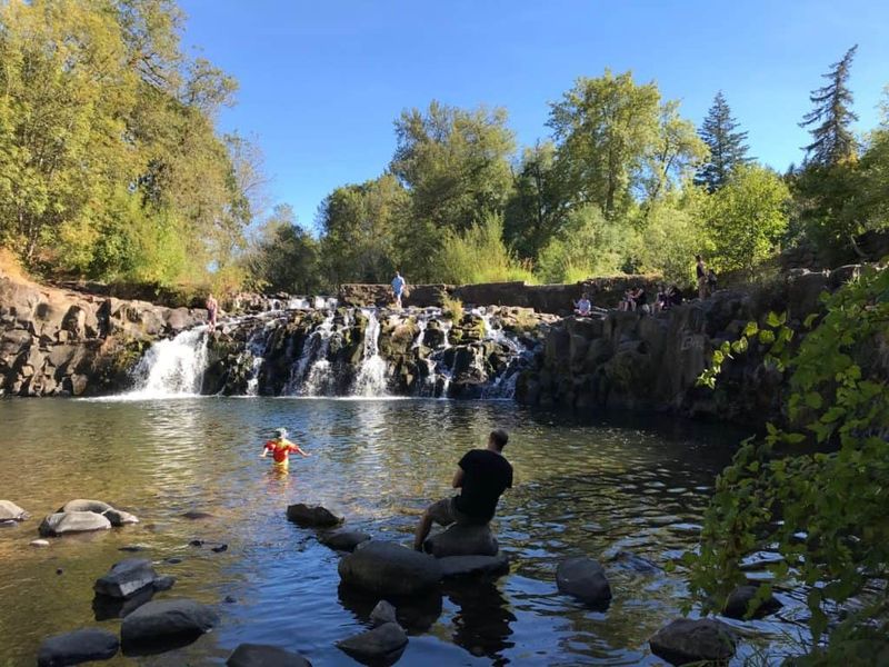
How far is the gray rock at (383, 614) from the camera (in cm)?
578.9
